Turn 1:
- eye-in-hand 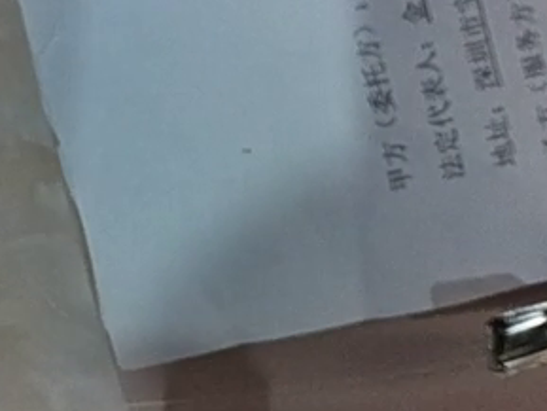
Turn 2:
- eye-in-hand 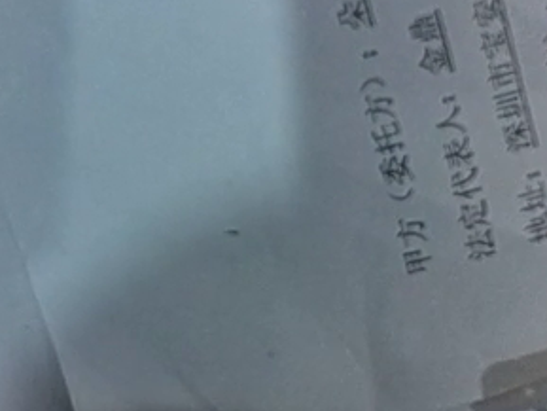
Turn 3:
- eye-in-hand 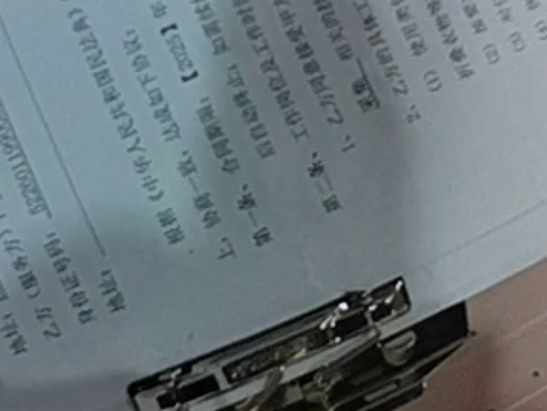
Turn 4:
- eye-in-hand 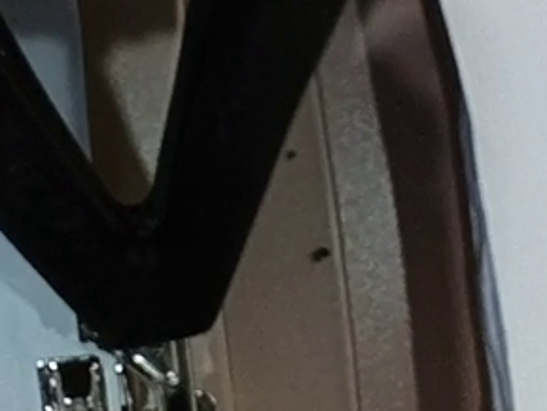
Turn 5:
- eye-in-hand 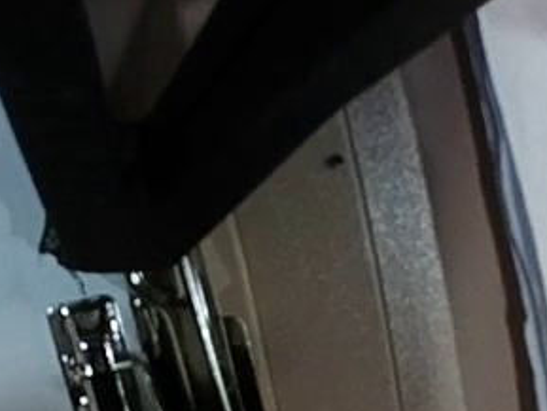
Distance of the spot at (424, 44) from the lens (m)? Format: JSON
{"result_m": 0.067}
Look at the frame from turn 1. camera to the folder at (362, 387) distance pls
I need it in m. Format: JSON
{"result_m": 0.121}
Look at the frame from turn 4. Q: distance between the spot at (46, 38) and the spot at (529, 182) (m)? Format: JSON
{"result_m": 0.087}
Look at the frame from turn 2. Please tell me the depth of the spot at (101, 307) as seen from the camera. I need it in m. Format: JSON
{"result_m": 0.095}
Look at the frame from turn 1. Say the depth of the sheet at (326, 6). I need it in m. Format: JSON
{"result_m": 0.104}
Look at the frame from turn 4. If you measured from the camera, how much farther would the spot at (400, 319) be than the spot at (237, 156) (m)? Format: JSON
{"result_m": 0.039}
